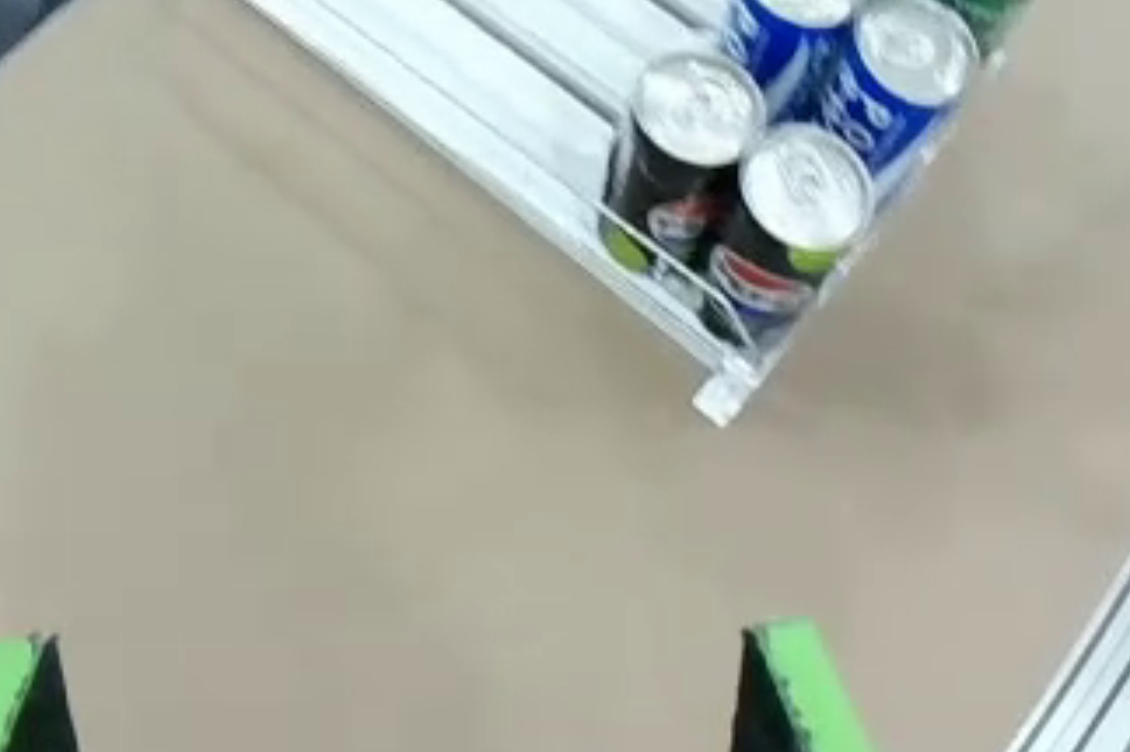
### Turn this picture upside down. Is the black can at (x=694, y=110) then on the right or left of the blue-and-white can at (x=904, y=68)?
right

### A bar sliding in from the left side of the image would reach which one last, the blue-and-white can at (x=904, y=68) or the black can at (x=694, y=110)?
the blue-and-white can

